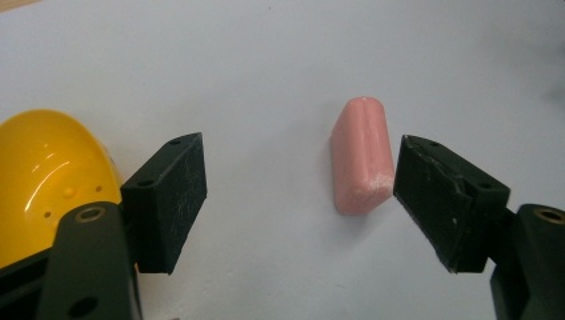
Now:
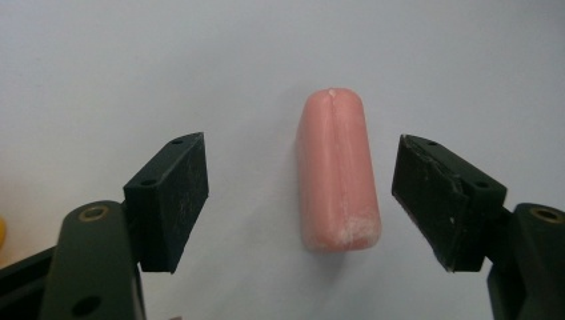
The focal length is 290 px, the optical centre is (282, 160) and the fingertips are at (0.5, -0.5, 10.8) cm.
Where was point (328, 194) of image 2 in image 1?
[358, 173]
